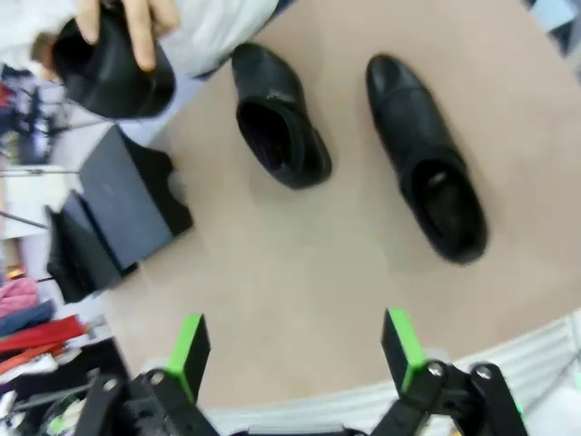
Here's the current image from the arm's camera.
The spot at pixel (x=58, y=135) is it farther from camera than the spot at pixel (x=303, y=110)? Answer yes or no.

yes

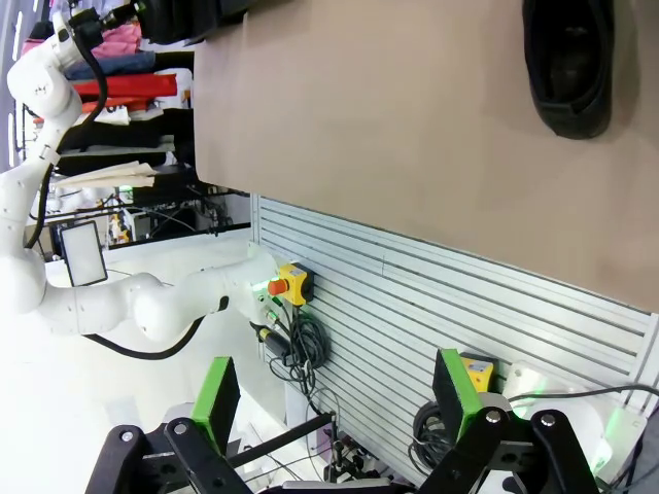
The spot at pixel (x=352, y=146) is it farther from camera than the spot at pixel (x=305, y=449)? Answer yes or no.

no

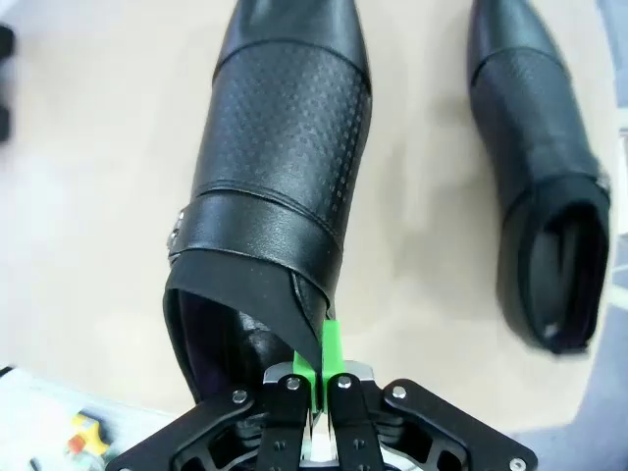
The spot at pixel (x=483, y=55) is it farther from camera than the spot at pixel (x=588, y=432)? Answer yes or no.

no

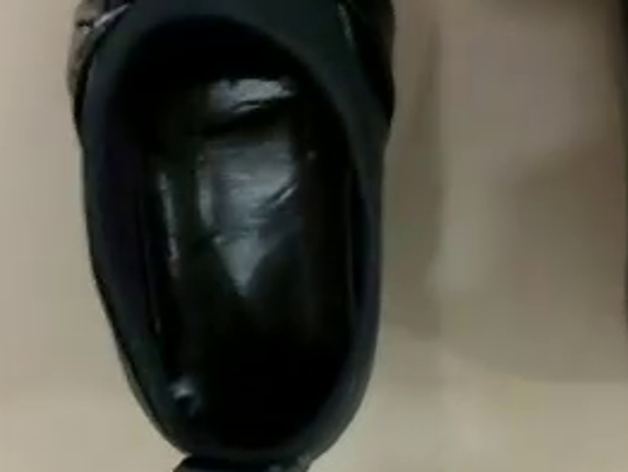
The spot at pixel (x=571, y=130) is it farther from camera than the spot at pixel (x=142, y=331)? Answer yes or no.

yes

